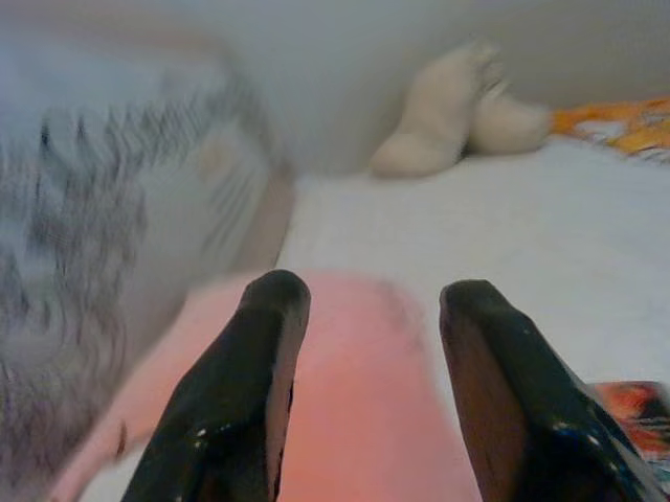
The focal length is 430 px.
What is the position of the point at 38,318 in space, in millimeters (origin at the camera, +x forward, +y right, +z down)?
(301, -211, 46)

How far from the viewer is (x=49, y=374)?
0.973 ft

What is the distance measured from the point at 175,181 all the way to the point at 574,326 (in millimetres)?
505

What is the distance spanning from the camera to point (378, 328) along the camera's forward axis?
0.350m

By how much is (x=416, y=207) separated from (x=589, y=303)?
41.2 centimetres

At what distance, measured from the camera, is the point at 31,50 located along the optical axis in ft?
1.263

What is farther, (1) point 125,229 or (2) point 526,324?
(1) point 125,229

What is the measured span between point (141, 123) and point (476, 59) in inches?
32.96

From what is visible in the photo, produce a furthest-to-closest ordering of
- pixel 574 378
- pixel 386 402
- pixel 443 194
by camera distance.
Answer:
pixel 443 194 > pixel 386 402 > pixel 574 378

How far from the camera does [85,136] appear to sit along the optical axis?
1.355ft

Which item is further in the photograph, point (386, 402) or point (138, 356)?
point (138, 356)

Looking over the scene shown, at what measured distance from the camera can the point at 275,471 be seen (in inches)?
2.88

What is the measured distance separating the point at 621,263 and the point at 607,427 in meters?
0.594

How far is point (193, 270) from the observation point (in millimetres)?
532

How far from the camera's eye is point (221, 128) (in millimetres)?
795

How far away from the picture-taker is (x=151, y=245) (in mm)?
462

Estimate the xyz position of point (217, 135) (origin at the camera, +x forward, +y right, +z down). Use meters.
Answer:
(0.765, -0.214, -0.212)
